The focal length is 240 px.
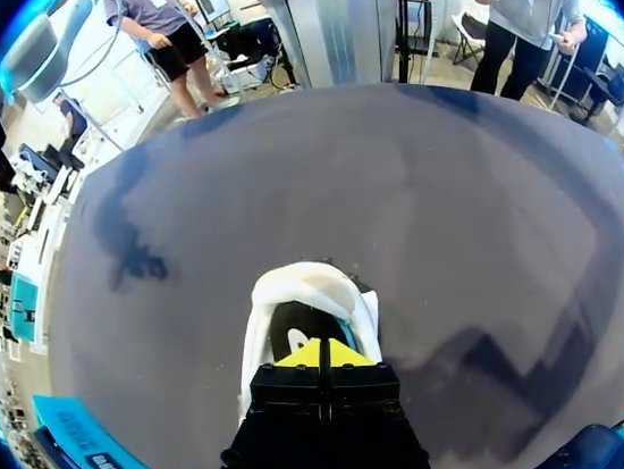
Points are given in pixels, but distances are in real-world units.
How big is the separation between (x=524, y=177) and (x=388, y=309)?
260 mm

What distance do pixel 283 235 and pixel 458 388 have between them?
0.783 ft

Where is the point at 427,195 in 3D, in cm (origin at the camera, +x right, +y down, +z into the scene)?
(12.5, -4.4, 23.9)

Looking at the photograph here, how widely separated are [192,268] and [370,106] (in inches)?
13.12

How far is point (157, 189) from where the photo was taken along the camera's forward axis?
0.354 meters

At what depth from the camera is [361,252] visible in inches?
9.09

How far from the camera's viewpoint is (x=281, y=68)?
71.93 inches

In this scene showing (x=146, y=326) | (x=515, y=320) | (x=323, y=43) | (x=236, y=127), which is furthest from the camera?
(x=323, y=43)

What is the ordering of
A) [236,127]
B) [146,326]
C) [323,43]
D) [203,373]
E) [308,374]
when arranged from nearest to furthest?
[308,374], [203,373], [146,326], [236,127], [323,43]

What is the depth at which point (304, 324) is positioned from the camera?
0.129m

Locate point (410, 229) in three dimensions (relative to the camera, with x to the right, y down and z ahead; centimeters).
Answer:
(9.9, -0.5, 22.9)

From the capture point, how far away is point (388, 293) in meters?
0.209

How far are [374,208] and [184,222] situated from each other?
251 millimetres

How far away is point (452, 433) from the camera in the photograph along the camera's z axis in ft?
0.448

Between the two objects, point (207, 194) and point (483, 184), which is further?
point (207, 194)

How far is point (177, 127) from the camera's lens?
1.397 feet

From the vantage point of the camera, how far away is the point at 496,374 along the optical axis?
0.149 metres

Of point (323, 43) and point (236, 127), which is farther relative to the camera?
point (323, 43)

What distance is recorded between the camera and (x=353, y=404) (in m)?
0.064

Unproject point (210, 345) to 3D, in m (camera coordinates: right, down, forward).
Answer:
(-0.113, 0.119, 0.225)

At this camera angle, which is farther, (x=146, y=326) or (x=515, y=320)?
(x=146, y=326)

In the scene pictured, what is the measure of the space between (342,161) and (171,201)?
26.1 cm

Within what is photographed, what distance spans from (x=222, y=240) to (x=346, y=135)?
0.206 m
